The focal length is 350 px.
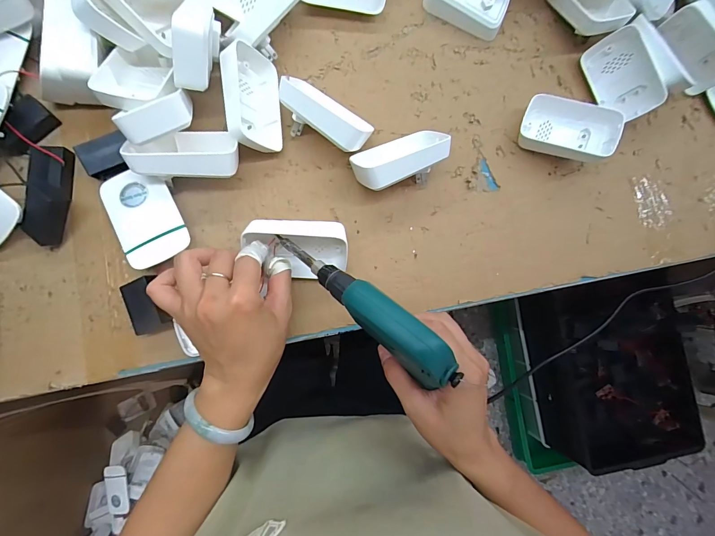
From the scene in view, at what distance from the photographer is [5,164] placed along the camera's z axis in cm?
33.0

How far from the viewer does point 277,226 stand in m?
0.32

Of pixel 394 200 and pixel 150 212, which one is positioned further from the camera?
pixel 394 200

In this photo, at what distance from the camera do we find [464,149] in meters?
0.40

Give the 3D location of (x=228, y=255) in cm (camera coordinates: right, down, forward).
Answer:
(-10.5, -1.0, 28.8)

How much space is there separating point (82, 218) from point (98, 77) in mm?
130

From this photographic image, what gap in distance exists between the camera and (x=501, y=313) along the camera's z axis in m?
1.07

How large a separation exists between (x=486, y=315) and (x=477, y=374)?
35.77 inches

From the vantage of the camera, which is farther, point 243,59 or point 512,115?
point 512,115

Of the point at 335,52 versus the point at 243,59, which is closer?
the point at 243,59

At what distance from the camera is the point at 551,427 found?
1.00 metres

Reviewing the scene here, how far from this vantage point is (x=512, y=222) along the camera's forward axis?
401 millimetres

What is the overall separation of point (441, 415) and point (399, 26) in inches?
16.46

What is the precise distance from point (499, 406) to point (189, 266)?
3.695ft

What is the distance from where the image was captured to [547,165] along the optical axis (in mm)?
410

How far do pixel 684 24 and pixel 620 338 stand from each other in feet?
2.47

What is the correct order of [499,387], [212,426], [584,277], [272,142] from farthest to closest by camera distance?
[499,387], [584,277], [272,142], [212,426]

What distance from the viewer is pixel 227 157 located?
32.2cm

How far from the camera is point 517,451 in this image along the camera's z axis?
1.11 meters

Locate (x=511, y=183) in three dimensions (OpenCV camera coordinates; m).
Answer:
(0.176, -0.097, 0.403)

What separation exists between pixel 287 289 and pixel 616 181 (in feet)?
1.31

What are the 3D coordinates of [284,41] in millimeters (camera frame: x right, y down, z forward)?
(-80, -247, 386)

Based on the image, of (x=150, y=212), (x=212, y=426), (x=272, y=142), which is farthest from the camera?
(x=272, y=142)
